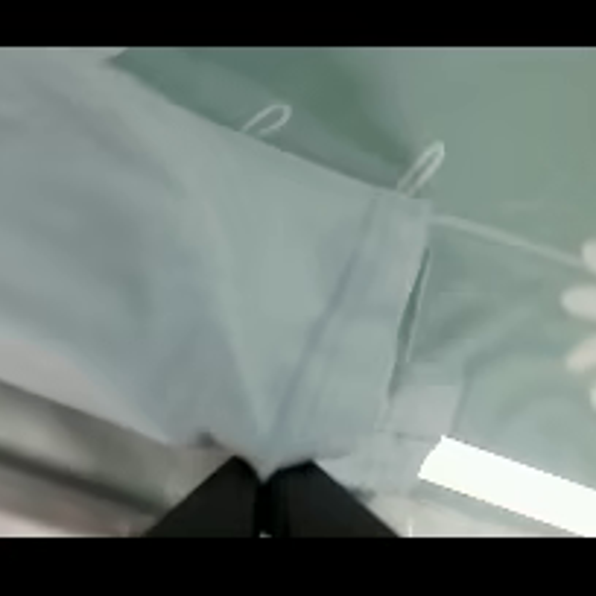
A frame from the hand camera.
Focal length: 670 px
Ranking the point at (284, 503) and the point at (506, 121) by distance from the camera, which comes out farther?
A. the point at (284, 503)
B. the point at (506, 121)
B
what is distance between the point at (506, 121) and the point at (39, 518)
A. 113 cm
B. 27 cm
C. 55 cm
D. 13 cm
B
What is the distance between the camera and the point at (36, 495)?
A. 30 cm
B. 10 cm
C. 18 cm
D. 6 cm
A
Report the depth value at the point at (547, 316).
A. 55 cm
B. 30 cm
B
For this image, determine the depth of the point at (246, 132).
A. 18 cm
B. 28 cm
B
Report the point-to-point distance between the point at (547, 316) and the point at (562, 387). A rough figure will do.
3 cm
